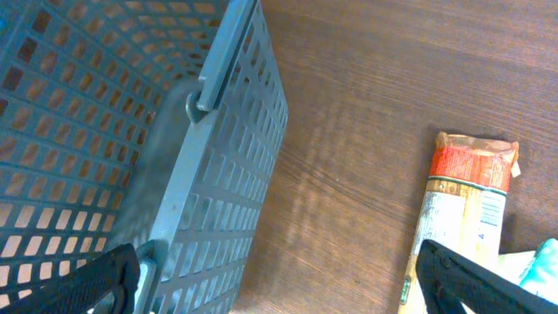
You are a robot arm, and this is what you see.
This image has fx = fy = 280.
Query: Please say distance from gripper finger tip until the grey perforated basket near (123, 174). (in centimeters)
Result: 43.2 cm.
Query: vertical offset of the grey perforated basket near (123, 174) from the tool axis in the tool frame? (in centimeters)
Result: 14.9 cm down.
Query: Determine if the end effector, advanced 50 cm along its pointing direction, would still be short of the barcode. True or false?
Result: False.
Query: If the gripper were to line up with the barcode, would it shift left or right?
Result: Right.
